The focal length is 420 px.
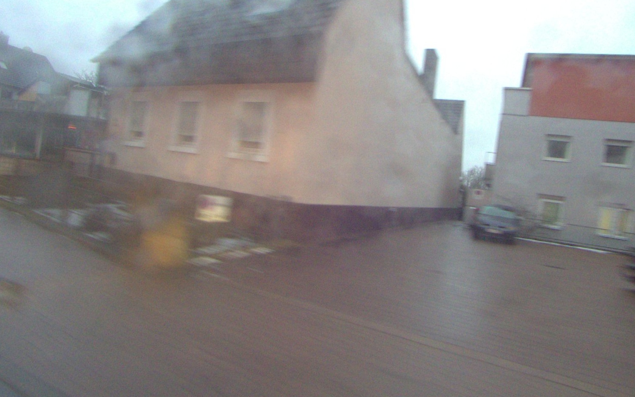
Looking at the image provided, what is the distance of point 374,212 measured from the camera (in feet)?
44.8

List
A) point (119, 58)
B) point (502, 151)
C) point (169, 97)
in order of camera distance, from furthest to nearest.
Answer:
point (502, 151) → point (119, 58) → point (169, 97)

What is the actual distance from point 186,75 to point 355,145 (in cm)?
471

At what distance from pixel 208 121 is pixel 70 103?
61.3 feet

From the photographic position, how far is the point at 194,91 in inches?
452

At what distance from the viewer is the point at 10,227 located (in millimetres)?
6898

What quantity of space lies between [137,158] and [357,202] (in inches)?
266

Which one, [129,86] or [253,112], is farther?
[129,86]

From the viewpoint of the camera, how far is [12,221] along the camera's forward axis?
7.37m

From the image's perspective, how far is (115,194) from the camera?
36.7 ft

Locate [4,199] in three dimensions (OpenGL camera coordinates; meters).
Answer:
(-6.42, -0.03, -9.10)

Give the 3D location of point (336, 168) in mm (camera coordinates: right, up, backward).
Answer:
(495, 725, -10379)

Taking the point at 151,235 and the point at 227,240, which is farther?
the point at 227,240

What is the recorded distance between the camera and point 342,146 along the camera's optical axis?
10.5 m

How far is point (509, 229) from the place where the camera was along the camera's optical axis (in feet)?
51.6

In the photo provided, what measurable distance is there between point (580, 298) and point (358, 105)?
6662 mm

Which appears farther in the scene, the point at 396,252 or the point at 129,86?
the point at 129,86

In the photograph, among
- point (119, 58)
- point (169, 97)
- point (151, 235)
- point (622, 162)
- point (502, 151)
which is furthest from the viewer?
point (622, 162)

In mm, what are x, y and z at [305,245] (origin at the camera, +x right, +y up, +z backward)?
(-241, -956, -9034)

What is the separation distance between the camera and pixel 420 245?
11840 millimetres

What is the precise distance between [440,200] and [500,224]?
10.2 meters

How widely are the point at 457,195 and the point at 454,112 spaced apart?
23.6ft

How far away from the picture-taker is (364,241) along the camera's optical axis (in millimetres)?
11059
